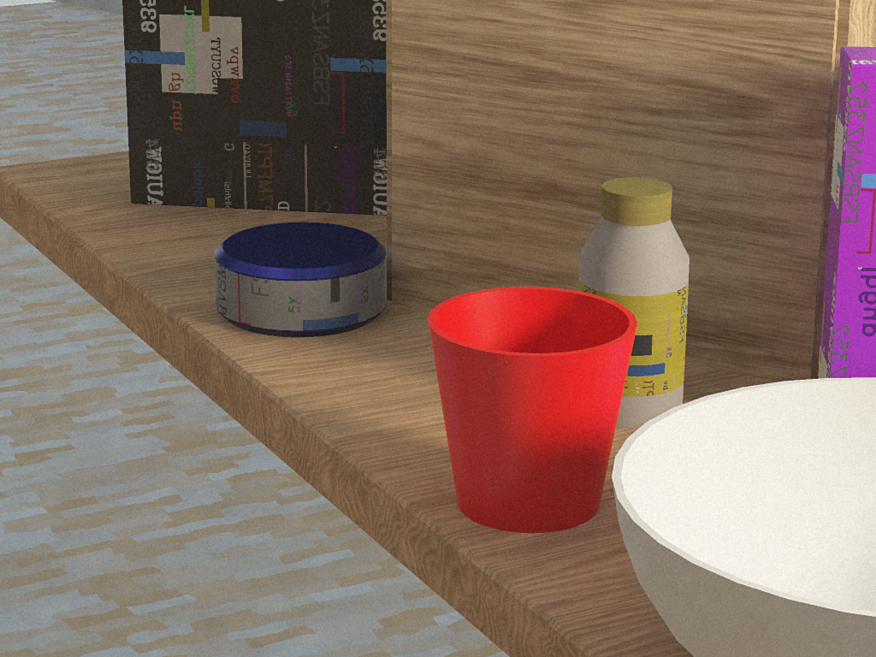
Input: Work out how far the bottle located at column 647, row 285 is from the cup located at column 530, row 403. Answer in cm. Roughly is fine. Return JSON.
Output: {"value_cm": 13}
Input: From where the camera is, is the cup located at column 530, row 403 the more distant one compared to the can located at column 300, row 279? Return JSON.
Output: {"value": false}
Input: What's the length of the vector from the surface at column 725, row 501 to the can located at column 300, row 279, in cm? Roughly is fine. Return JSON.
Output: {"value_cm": 32}
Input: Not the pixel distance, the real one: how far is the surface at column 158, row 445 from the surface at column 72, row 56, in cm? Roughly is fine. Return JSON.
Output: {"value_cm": 231}
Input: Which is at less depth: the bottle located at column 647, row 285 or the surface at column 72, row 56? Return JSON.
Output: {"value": "bottle located at column 647, row 285"}
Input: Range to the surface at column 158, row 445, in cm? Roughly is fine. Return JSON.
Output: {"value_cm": 279}
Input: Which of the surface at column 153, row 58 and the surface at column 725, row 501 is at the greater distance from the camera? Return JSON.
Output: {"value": "surface at column 153, row 58"}
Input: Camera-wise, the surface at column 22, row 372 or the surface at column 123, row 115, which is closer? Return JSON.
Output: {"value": "surface at column 22, row 372"}
